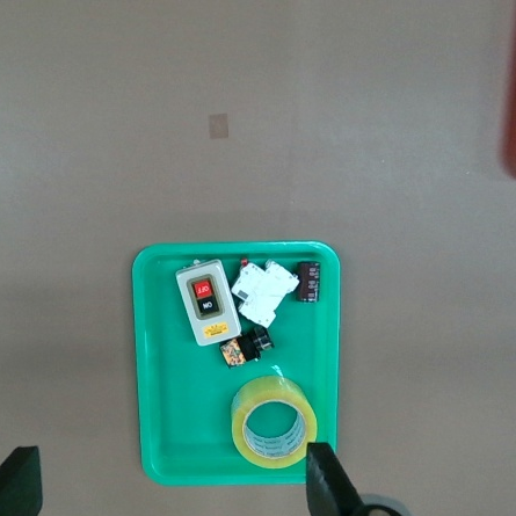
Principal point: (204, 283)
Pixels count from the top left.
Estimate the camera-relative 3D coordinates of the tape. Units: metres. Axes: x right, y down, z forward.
0.103, 0.223, 0.593

